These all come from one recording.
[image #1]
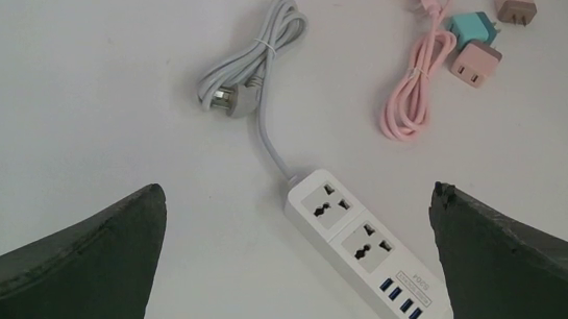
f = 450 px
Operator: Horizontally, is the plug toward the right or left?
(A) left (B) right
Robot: (B) right
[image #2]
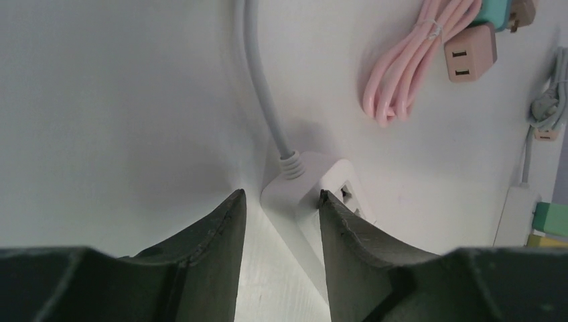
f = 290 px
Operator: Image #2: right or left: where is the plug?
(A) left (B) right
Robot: (B) right
